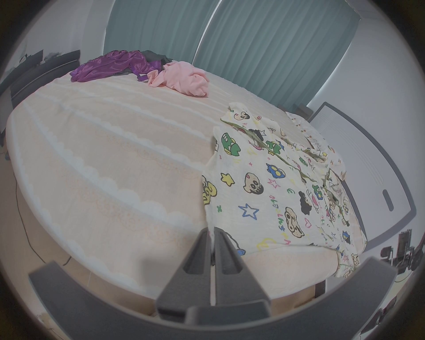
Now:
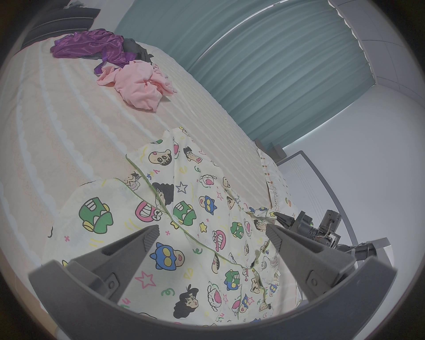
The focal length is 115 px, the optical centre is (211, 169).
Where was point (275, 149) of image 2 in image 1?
[299, 108]
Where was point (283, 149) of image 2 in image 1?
[308, 106]
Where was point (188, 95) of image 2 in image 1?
[212, 82]
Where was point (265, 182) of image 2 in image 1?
[305, 137]
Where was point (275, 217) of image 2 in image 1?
[326, 157]
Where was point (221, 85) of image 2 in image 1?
[227, 67]
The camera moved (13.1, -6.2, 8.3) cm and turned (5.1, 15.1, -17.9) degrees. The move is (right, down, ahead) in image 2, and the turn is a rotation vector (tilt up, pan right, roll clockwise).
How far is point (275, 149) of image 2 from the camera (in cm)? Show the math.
In image 1: (299, 108)
Lens distortion: too large to triangulate
Depth by eye ≈ 148.5 cm
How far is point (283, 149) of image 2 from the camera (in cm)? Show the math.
In image 1: (308, 106)
Lens distortion: too large to triangulate
Depth by eye ≈ 147.2 cm
